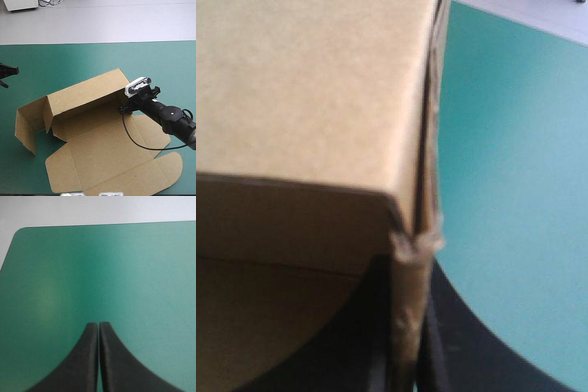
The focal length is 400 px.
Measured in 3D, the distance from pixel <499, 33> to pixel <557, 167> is 20.7 centimetres.
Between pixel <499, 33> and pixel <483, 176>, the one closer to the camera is pixel <483, 176>.
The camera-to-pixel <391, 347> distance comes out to 8.8 centimetres.
